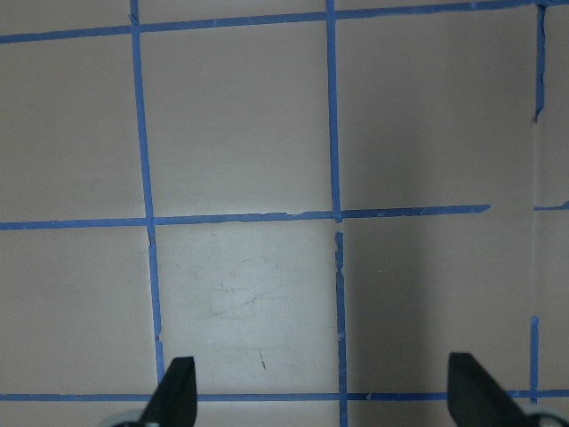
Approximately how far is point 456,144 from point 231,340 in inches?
14.80

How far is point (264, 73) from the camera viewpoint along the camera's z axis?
0.50 meters

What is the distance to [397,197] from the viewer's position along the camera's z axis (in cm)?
51.0

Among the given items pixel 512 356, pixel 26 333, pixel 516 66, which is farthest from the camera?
pixel 26 333

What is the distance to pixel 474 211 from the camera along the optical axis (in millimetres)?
506

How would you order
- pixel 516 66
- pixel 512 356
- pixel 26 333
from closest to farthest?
pixel 516 66 → pixel 512 356 → pixel 26 333

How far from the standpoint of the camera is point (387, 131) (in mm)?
503

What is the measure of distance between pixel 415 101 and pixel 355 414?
0.41 metres

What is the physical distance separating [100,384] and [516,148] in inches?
24.29

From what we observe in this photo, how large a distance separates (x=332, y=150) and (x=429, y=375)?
0.31 m

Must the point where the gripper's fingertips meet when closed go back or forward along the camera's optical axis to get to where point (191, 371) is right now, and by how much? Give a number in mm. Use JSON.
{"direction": "back", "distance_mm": 20}

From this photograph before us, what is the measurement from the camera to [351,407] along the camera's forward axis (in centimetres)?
54.1

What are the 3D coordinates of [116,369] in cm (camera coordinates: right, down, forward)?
(-22.9, 20.8, 55.4)

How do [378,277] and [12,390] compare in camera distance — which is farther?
[12,390]

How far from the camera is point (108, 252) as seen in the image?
539 millimetres

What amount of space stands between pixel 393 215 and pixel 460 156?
0.354 ft

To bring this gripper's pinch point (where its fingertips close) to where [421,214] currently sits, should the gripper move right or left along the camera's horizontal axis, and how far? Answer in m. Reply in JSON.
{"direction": "right", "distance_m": 0.154}

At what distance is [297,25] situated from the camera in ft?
1.63

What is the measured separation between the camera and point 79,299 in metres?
0.55

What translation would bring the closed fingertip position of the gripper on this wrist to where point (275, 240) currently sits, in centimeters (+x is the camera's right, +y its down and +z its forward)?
(-2.8, -2.5, 36.4)

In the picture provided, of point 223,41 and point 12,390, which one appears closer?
point 223,41

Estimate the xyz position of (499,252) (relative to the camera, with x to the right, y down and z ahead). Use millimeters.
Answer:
(262, 46, 509)

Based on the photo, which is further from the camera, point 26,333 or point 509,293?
point 26,333

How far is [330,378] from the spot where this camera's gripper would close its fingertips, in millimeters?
411

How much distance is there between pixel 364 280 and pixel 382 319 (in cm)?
5.6

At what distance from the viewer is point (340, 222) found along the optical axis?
1.697 feet

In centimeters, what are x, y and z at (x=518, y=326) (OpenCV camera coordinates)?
(29.1, 13.9, 51.7)
